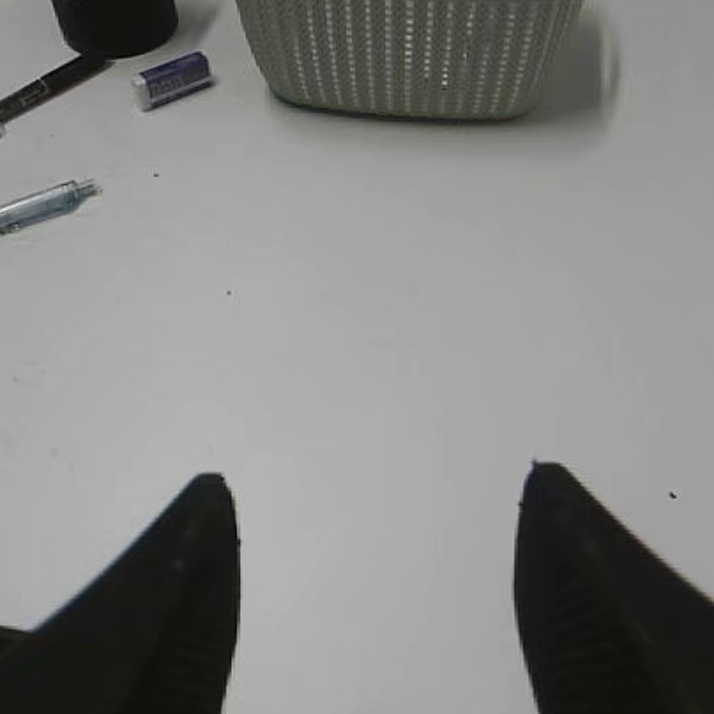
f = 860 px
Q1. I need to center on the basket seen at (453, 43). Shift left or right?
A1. right

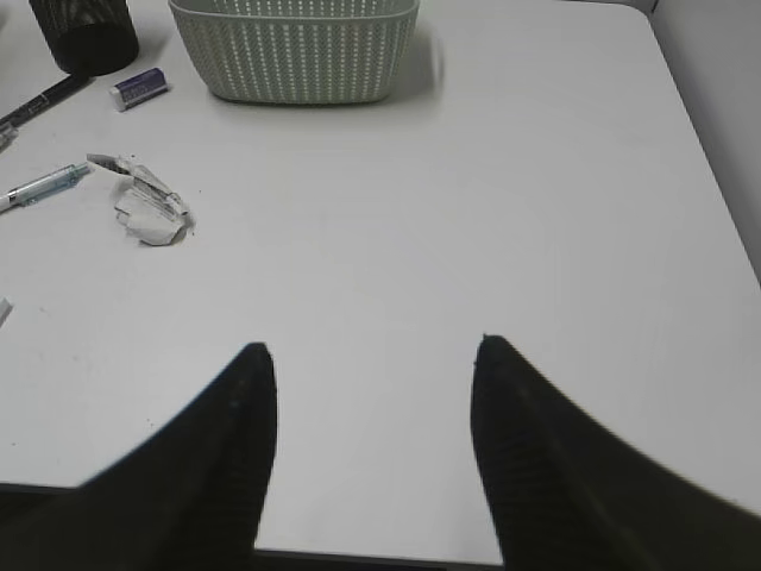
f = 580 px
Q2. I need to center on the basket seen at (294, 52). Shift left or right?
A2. left

